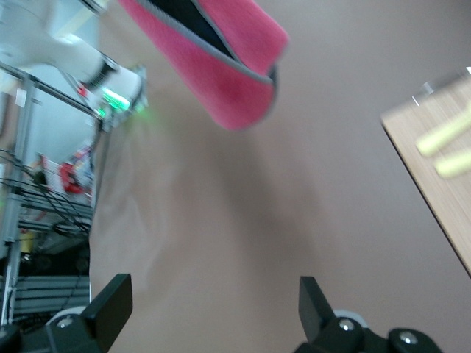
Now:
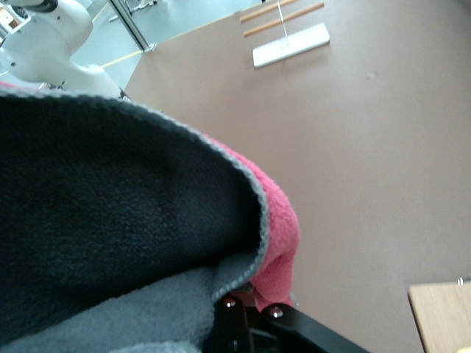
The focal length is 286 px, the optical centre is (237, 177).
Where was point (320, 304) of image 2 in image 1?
[322, 154]
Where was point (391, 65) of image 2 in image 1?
out of view
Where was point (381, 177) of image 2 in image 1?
[344, 48]
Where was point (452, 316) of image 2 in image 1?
[409, 122]
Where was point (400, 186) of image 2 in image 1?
[359, 49]
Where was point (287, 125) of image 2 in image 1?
hidden
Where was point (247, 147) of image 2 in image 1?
hidden
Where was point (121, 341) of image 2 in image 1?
on the gripper
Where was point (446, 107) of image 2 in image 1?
out of view
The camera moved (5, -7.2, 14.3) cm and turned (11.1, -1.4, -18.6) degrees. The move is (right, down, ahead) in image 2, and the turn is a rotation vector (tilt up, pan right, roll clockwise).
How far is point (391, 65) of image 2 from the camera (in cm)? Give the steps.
Match in image 1: out of view, so can't triangulate
Depth ≈ 66.5 cm
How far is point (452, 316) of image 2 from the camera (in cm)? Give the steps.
Match in image 1: (409, 122)
Lens distortion: small
Corrected for the turn = (409, 122) rotated by (-11.1, 1.4, 18.6) degrees = (418, 236)
Shift in y = 236 - 316 = -80 px
Pixels from centre = 236 - 177 = 59 px
Depth = (focal length · move down - pixels from centre · move ahead) / shift = (286 · (-7.2) - 59 · 14.3) / (-80) = (-2059.2 - 843.7) / (-80) = -2902.9 / (-80) = 36.3 cm
